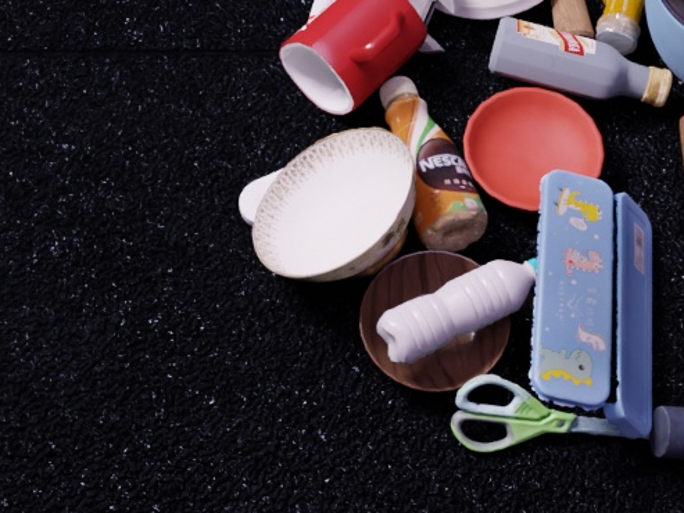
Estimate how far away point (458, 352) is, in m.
1.006
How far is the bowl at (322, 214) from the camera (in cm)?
102.4
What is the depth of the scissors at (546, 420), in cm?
100.1
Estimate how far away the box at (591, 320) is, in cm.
101.4
